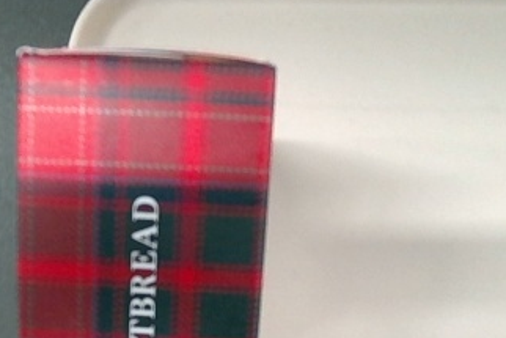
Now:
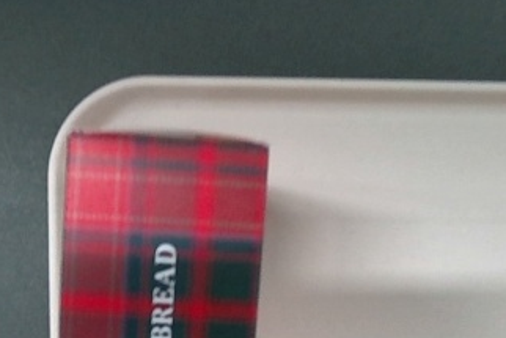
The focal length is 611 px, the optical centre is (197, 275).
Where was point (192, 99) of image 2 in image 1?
out of view
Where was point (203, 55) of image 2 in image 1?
out of view
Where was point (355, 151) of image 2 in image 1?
[357, 42]
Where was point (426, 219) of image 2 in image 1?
[422, 108]
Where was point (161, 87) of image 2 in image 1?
out of view
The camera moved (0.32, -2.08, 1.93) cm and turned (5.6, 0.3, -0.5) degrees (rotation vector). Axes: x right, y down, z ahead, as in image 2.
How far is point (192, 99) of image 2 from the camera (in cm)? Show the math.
Same point in image 1: out of view, so can't triangulate
Estimated depth ≈ 21.9 cm
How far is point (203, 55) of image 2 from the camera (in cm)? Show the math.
Same point in image 1: out of view, so can't triangulate
Estimated depth ≈ 22.0 cm
